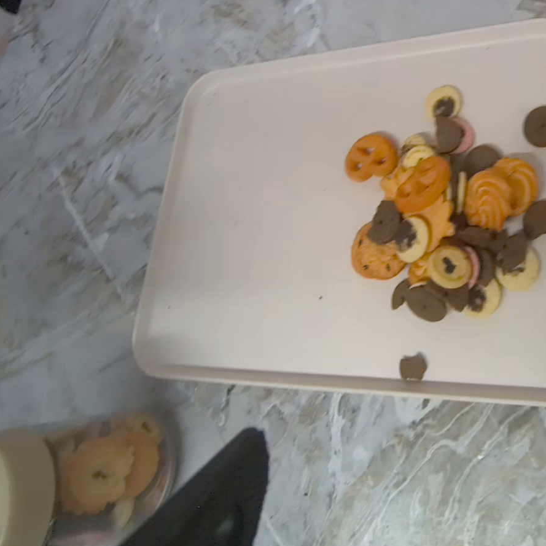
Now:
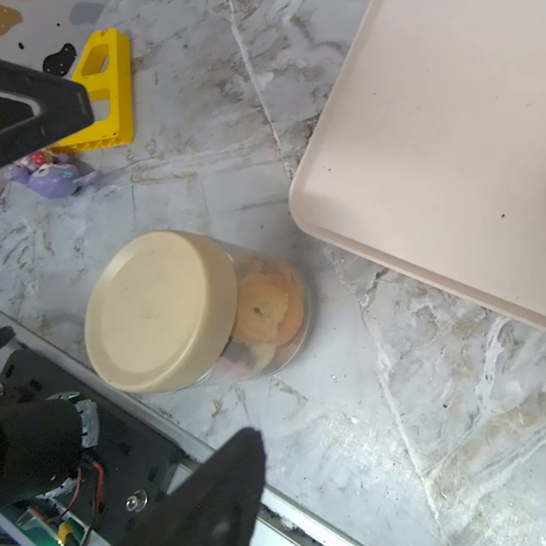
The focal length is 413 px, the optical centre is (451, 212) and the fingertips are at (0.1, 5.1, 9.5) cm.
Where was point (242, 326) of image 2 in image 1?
[77, 498]
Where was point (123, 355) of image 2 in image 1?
out of view
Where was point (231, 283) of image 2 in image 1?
[45, 465]
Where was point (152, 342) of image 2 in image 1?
out of view
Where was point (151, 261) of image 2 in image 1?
out of view
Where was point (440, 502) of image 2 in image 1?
out of view
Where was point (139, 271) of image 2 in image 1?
out of view
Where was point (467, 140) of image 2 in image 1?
[279, 239]
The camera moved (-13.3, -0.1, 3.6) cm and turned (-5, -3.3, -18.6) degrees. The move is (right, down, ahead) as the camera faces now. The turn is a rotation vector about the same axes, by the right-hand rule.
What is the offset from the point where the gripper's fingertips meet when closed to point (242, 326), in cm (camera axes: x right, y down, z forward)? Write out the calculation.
In image 1: (77, 498)
Lens distortion: small
Without the rotation = (77, 498) rotated by (5, 3.3, 18.6) degrees = (73, 320)
Parallax in x = 73 - 242 = -169 px
Pixels from centre = 73 - 451 = -378 px
Depth = (focal length · move right - pixels from centre · move ahead) / parallax = (413 · (-13.3) - (-378) · 3.6) / (-169) = (-5492.9 - (-1360.8)) / (-169) = -4132.1 / (-169) = 24.5 cm
Right of the camera ≈ -12.4 cm
Down from the camera ≈ 6.2 cm
From the fingertips = (right, down, depth) - fingertips = (-12.4, 6.2, 24.5) - (0.1, 5.1, 9.5) = (-12.5, 1.1, 15.0) cm
Would closing now pinch that exact spot? no
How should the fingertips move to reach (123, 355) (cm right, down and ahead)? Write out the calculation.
In image 1: out of view, so can't triangulate
Estimated depth ≈ 22.2 cm
Right of the camera ≈ -17.6 cm
Down from the camera ≈ 7.2 cm
From the fingertips = (right, down, depth) - fingertips = (-17.6, 7.2, 22.2) - (0.1, 5.1, 9.5) = (-17.7, 2.1, 12.7) cm
Would closing now pinch that exact spot? no
